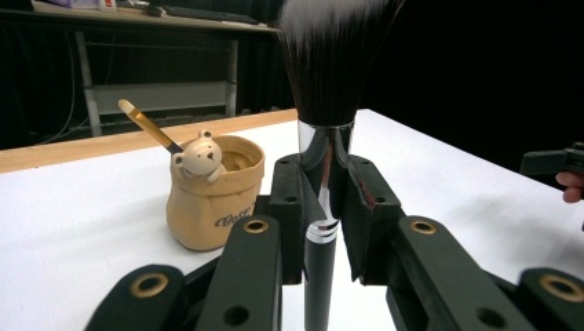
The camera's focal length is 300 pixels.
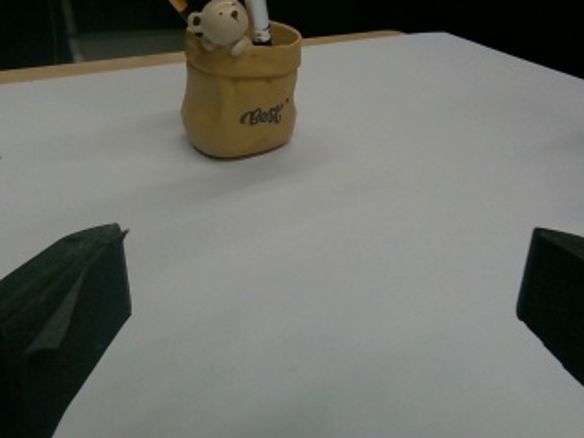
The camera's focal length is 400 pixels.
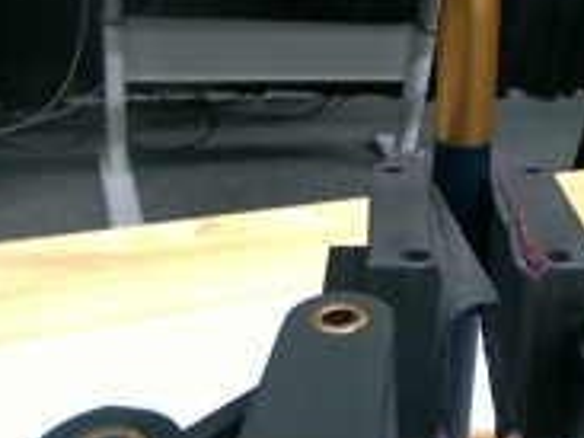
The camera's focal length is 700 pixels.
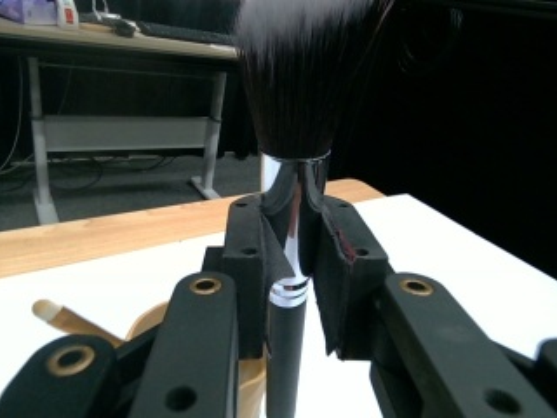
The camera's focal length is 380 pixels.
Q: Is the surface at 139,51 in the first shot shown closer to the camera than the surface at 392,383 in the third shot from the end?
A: no
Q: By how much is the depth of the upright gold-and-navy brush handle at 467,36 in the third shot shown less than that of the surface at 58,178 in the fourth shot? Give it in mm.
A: 1680
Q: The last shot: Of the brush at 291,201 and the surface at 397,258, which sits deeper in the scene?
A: surface at 397,258
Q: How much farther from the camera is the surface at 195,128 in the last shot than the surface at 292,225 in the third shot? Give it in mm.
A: 1377
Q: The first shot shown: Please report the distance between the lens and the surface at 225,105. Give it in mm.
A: 1918
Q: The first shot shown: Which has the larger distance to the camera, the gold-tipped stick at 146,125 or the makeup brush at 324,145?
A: gold-tipped stick
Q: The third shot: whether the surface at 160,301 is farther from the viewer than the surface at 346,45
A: no
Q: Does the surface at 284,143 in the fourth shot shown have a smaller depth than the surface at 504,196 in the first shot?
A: yes
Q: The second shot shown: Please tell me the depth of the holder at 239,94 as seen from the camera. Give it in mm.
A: 252
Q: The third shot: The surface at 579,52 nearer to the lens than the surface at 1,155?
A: no
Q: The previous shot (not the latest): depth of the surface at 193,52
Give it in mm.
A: 1620
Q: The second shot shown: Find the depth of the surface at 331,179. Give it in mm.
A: 275
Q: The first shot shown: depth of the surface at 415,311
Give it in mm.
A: 65
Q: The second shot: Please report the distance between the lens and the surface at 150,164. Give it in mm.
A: 268
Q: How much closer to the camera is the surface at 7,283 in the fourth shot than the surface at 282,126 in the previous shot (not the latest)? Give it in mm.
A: 1806
